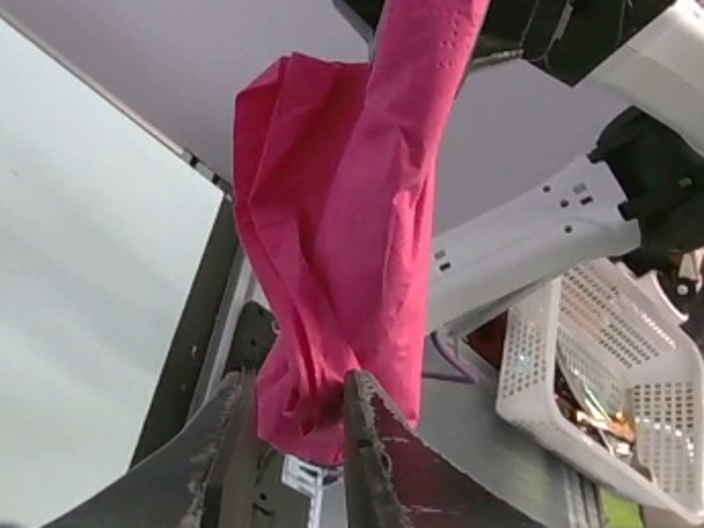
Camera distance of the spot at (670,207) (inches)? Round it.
The estimated depth of the spot at (670,207) from the camera is 21 inches.
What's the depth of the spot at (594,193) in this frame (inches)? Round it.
From the viewpoint of this photo, the spot at (594,193) is 21 inches away.
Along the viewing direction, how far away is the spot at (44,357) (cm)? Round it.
The distance from the camera to the spot at (44,357) is 55 centimeters.
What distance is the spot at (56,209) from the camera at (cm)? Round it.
Looking through the camera, the spot at (56,209) is about 64 centimeters away.
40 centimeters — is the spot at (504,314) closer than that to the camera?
no
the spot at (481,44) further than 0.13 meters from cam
yes
